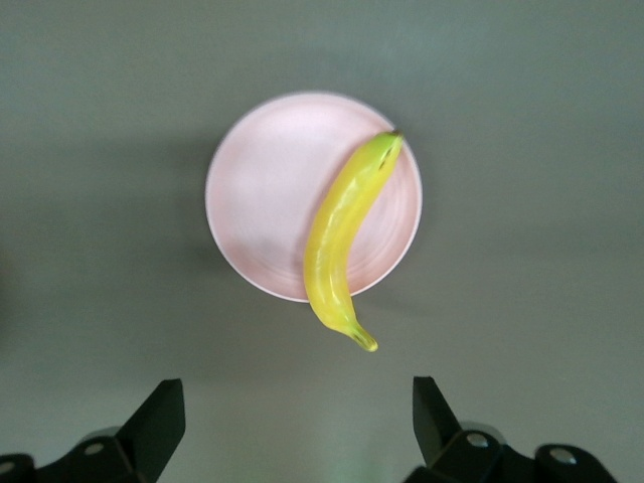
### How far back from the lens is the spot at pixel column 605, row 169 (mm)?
374 millimeters.

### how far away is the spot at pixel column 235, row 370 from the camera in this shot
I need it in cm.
45.1 centimeters.

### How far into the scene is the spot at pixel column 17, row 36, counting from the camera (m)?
0.327 meters.

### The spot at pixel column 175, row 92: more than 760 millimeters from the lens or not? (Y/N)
N.

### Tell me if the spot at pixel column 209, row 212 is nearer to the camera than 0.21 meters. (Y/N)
N.

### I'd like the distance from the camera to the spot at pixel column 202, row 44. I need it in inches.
13.0 inches.

